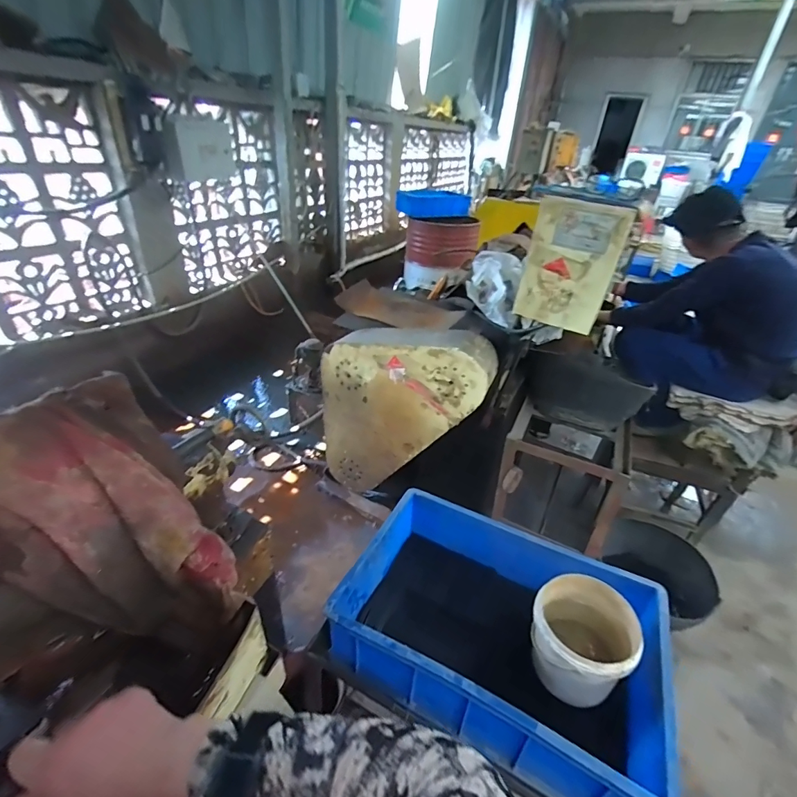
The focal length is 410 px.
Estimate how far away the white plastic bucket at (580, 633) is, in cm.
70.4
